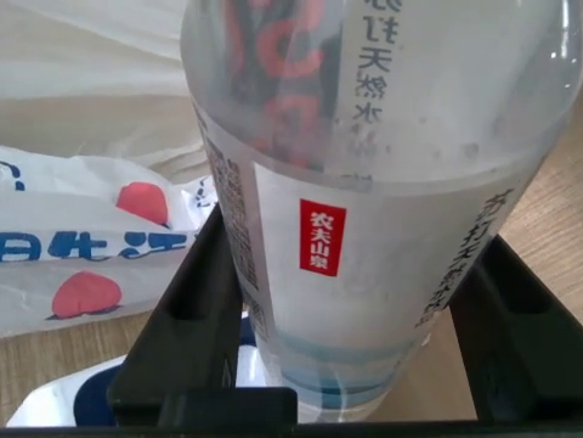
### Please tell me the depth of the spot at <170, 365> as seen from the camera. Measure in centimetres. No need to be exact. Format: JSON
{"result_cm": 7}

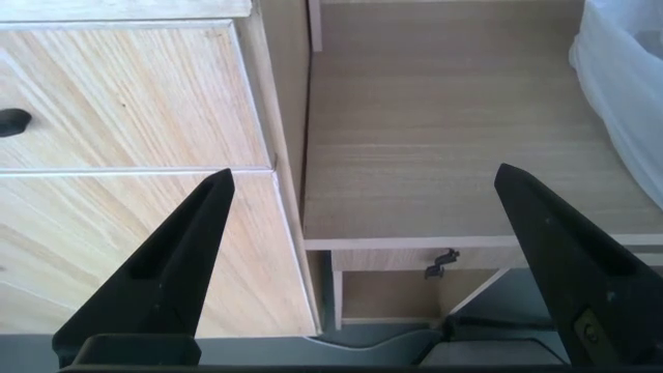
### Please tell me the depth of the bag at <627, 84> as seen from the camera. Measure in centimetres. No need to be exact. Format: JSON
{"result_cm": 39}

